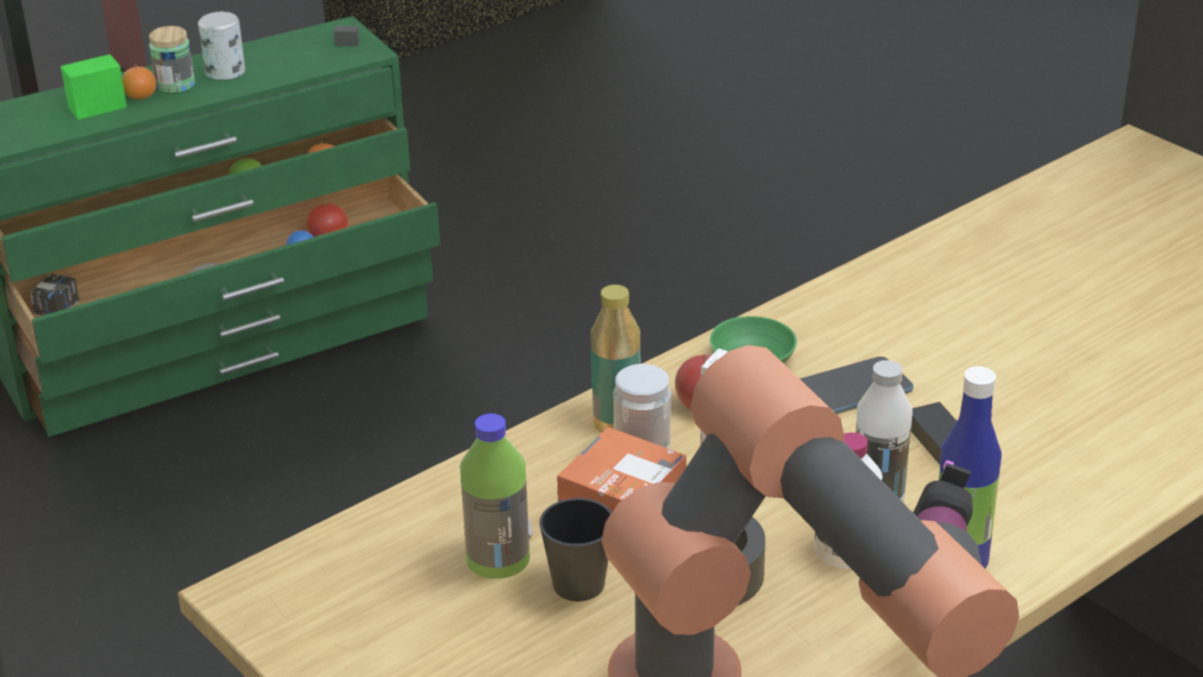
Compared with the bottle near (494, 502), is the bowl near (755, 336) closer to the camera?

No

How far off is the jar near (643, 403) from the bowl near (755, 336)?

0.29 m

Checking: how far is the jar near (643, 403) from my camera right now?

2.14 m

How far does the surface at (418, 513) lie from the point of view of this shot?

2.13 m

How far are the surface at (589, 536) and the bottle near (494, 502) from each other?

0.11 m

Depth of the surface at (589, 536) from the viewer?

2.03 m

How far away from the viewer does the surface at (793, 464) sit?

1.73 m

